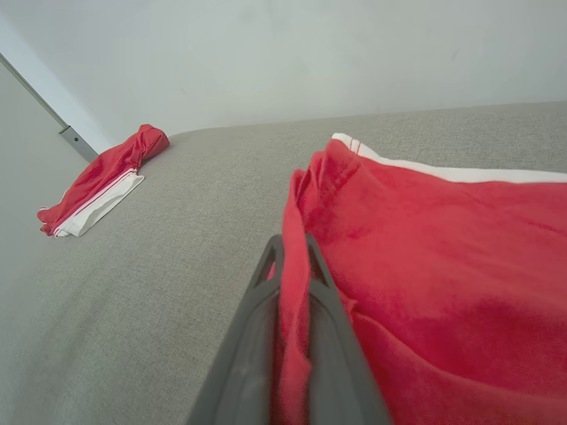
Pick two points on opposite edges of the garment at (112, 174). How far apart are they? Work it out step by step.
Actual size: about 25.7 cm
Endpoints: (48, 235), (160, 130)
Size in pixels = sqrt((160 - 48)^2 + (235 - 130)^2) = 154 px
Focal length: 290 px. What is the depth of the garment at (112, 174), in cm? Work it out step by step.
Distance from the camera = focal length * actual size / size in pixels = 290 * 25.7 / 154 = 48.4 cm
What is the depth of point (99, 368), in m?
0.243
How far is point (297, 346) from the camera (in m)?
0.069
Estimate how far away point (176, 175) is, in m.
0.417
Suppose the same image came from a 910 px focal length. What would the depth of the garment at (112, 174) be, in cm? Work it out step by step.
Distance from the camera = focal length * actual size / size in pixels = 910 * 25.7 / 154 = 151.9 cm
